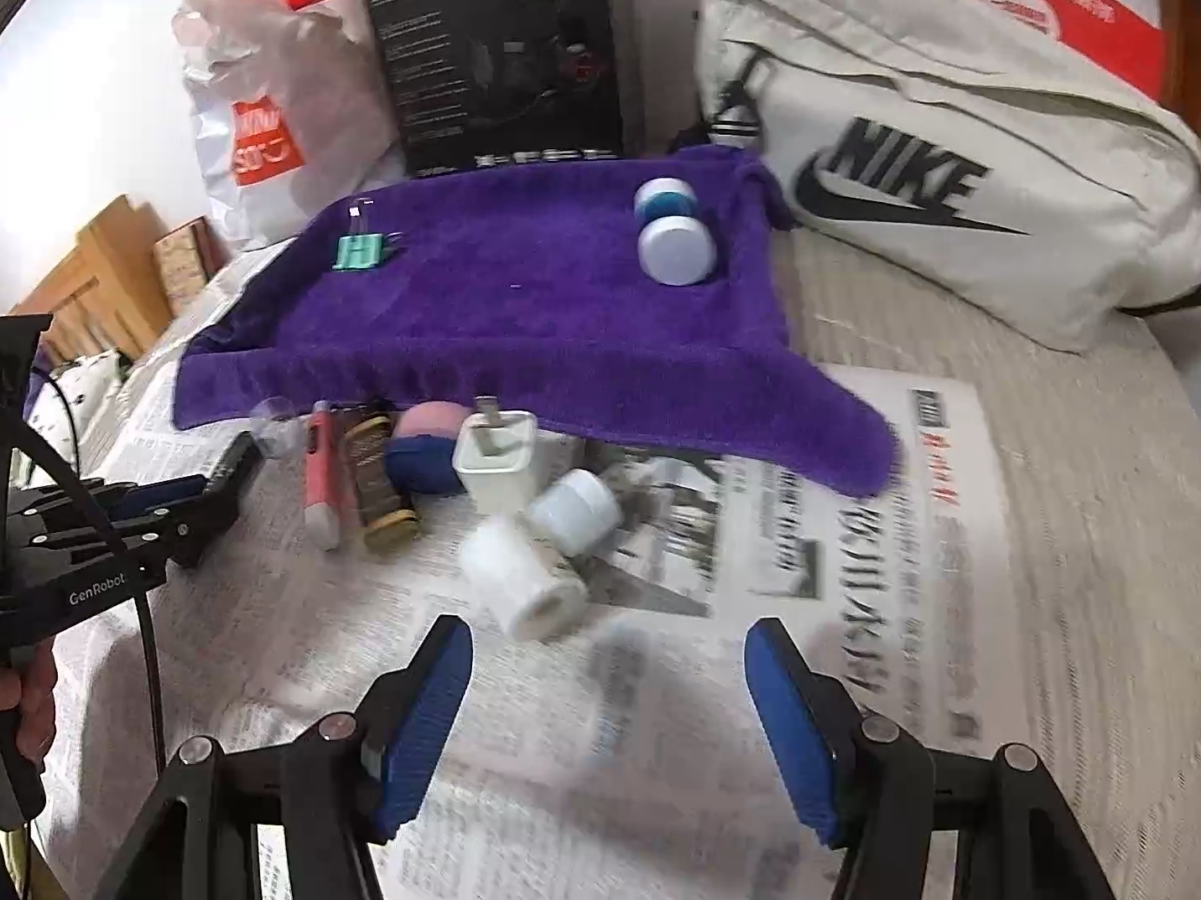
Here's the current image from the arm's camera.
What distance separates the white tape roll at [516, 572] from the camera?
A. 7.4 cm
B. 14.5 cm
B. 14.5 cm
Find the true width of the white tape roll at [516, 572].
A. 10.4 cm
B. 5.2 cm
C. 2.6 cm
C. 2.6 cm
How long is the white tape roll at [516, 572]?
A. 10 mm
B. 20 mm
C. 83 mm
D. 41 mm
D. 41 mm
